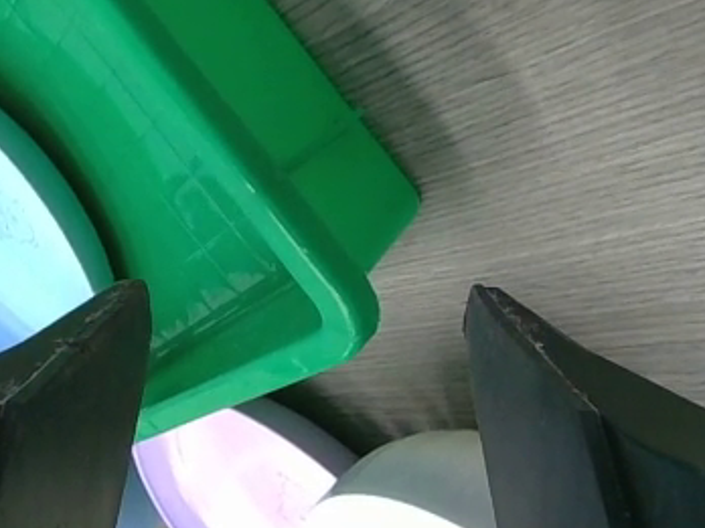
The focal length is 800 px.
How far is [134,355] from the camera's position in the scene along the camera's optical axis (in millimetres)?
136

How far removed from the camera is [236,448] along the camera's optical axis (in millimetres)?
416

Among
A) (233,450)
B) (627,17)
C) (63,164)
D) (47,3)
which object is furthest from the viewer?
(233,450)

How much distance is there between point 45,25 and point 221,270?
0.405 ft

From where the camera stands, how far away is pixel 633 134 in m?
0.197

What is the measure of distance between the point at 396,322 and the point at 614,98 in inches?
4.91

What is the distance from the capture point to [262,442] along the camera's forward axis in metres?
0.395

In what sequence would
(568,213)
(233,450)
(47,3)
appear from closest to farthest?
(568,213), (47,3), (233,450)

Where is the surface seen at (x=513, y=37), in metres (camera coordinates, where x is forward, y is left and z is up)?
(0.200, -0.041, 0.058)

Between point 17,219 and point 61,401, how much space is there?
34.2 centimetres

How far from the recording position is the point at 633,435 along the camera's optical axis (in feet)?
0.257

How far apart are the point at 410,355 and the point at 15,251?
25.1 cm

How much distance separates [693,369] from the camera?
0.746ft

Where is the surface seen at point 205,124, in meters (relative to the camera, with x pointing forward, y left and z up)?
(0.191, 0.036, 0.034)

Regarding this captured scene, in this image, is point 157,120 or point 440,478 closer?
point 440,478

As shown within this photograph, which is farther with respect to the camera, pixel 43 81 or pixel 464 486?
pixel 43 81

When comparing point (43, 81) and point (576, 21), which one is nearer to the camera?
point (576, 21)

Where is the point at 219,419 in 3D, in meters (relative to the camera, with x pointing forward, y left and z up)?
(0.407, 0.068, -0.078)

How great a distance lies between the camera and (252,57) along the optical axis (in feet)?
0.722

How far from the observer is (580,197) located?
0.216 metres

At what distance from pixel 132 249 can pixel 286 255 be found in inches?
7.44

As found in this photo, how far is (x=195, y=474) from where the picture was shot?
446 millimetres

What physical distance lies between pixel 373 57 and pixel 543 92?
52 mm
